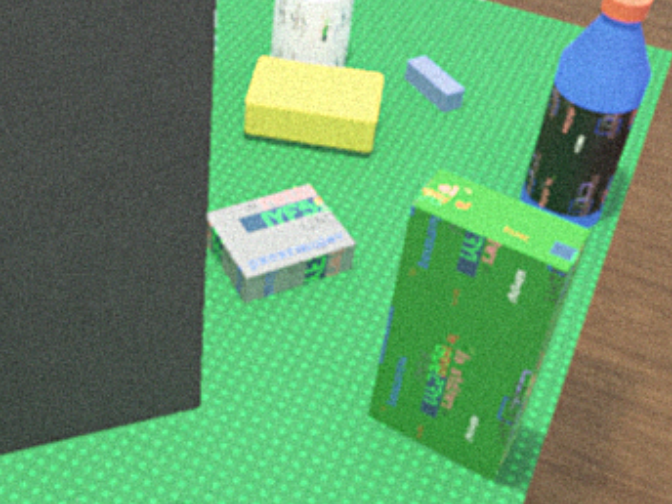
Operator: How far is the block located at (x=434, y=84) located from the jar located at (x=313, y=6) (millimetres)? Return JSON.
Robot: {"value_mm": 130}
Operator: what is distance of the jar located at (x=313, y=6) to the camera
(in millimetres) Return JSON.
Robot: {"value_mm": 861}
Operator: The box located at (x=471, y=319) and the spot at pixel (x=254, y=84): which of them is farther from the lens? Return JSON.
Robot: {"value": "spot at pixel (x=254, y=84)"}
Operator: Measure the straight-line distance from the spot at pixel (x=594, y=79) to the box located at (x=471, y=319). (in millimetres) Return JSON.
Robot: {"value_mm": 242}
